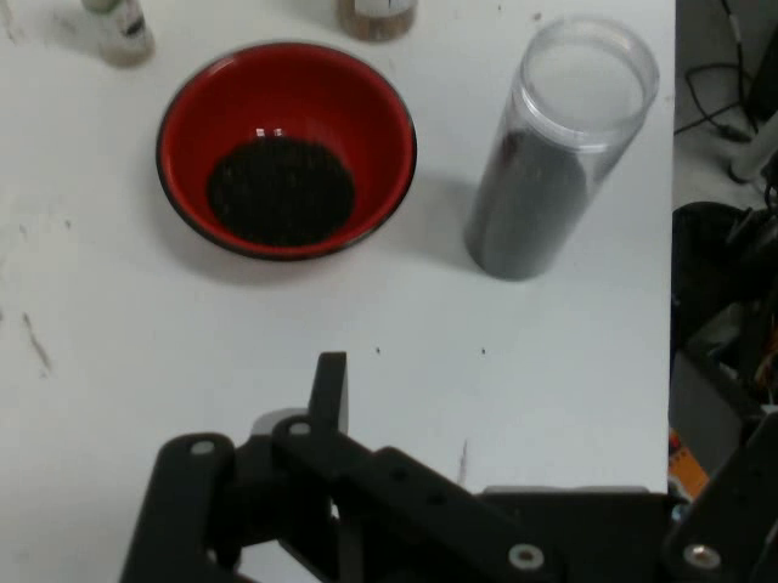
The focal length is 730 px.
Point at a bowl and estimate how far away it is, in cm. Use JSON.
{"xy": [288, 148], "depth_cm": 50.3}
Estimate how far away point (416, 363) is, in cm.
46.1
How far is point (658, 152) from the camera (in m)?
0.527
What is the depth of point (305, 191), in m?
0.490
